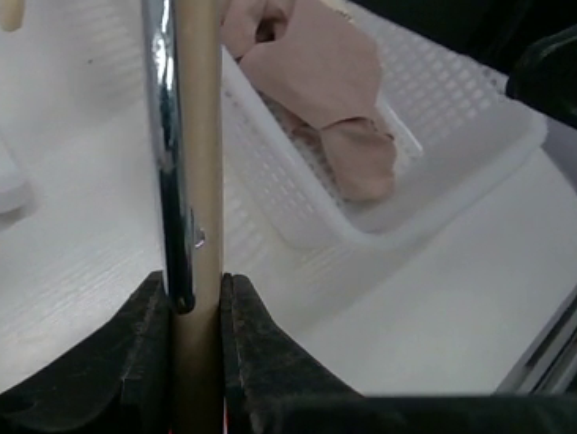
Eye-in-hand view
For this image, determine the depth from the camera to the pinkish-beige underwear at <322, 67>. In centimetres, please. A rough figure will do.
49 centimetres.

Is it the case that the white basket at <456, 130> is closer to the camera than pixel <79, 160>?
No.

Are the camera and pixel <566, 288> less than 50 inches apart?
Yes.

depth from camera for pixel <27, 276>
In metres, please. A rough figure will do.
0.37 metres.

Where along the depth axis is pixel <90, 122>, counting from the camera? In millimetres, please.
435 millimetres.

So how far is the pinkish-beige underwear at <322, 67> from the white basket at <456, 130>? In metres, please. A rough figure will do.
0.15 metres.

